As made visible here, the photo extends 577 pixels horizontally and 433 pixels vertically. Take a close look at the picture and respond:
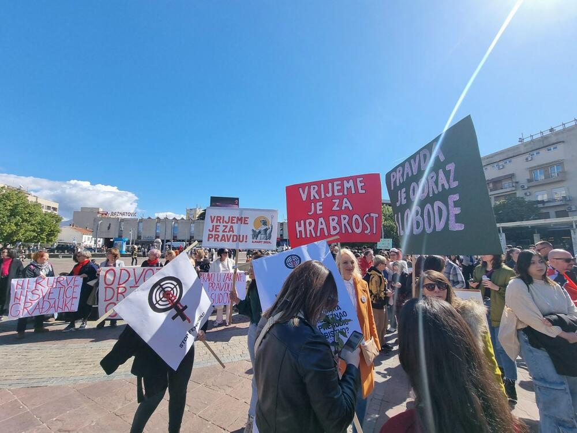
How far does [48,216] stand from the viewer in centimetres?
3934

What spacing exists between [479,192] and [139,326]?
3091 millimetres

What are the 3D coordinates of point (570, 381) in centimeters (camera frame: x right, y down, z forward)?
(261, 152, 238)

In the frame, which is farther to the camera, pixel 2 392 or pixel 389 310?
pixel 389 310

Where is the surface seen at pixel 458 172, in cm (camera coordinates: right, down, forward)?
(148, -38, 224)

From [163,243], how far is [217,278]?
60679mm

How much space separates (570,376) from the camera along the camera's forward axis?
2.34 meters

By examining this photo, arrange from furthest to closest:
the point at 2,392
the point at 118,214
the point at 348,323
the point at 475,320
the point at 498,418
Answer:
the point at 118,214
the point at 2,392
the point at 348,323
the point at 475,320
the point at 498,418

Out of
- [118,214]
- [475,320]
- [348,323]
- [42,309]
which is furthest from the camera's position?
[118,214]

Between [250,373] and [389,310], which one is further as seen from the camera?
[389,310]

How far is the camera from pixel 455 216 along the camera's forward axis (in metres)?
2.27

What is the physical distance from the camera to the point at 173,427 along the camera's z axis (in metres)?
2.38

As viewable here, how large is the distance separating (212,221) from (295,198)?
2.17m

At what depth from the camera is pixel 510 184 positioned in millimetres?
40219

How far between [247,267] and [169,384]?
1910 mm

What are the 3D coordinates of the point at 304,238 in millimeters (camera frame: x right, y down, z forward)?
(254, 346, 4121)

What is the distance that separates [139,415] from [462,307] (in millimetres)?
2828

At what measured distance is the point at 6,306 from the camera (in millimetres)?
6598

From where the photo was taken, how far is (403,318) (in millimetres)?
1274

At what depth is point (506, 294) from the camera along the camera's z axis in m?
2.67

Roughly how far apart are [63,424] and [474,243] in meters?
4.50

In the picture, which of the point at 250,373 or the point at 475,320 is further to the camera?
the point at 250,373

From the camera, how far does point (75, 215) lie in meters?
72.9
